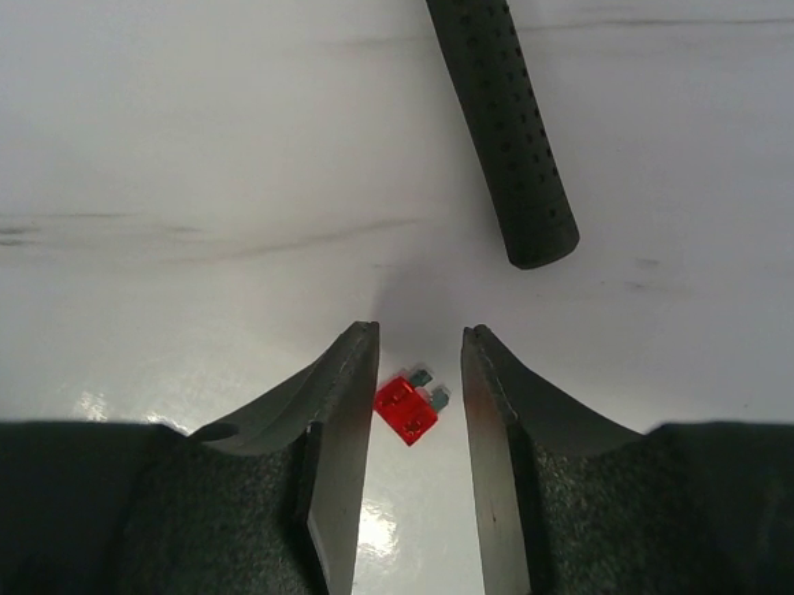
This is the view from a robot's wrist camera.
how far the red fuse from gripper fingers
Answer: 1.0 inches.
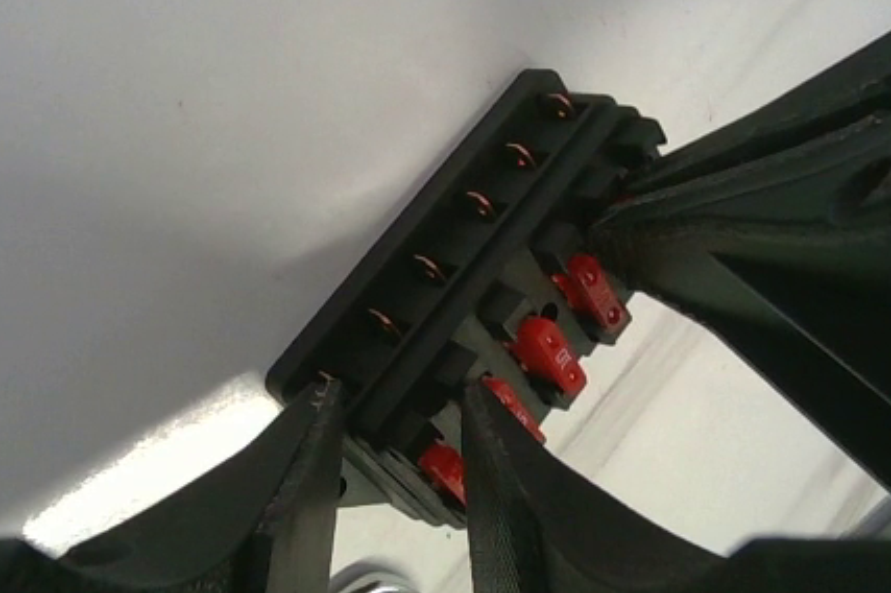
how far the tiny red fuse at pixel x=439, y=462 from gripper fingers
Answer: 0.7 inches.
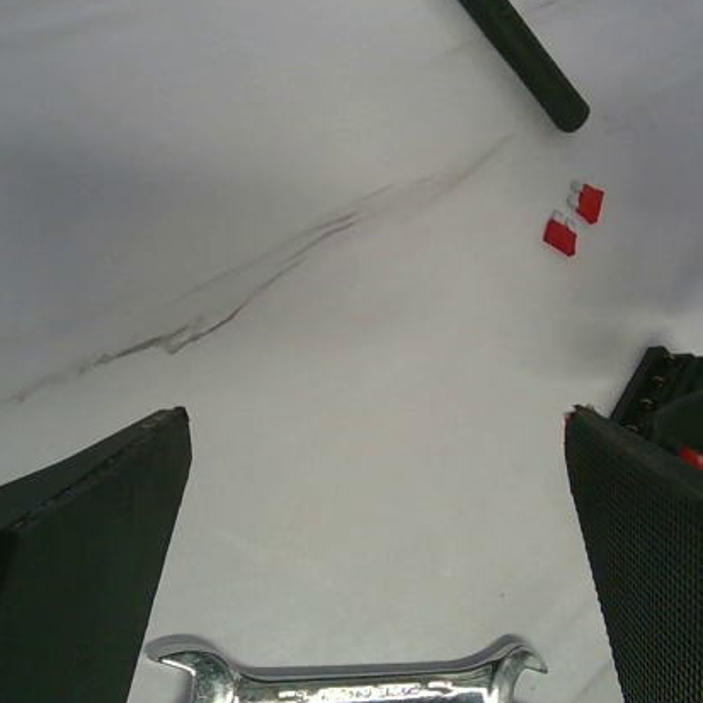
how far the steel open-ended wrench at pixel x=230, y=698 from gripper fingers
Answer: 5.4 inches.
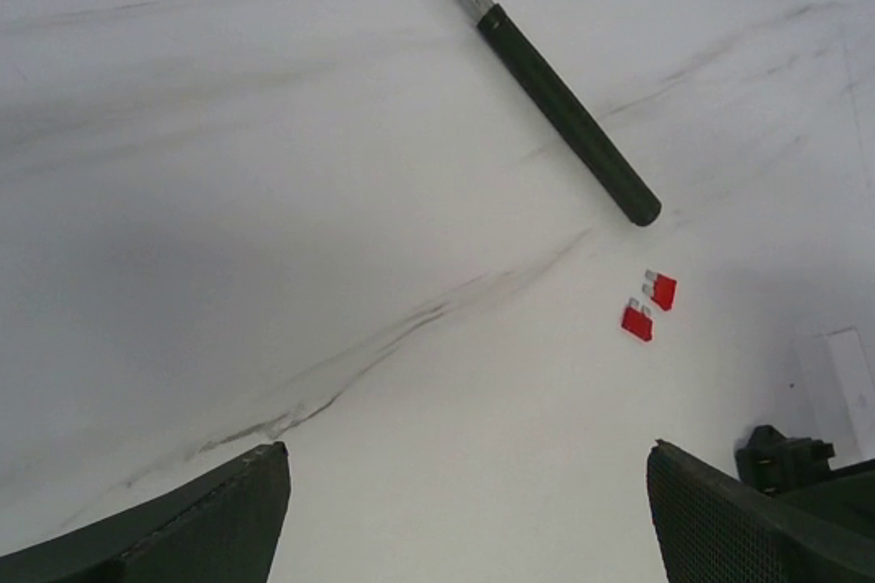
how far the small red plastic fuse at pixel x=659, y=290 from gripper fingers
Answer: 9.4 inches.
